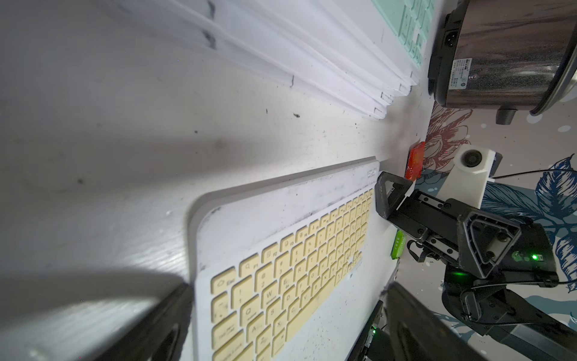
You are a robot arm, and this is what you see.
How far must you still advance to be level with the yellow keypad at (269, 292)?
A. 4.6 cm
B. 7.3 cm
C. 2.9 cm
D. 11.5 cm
C
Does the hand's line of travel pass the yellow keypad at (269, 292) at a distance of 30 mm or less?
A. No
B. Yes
A
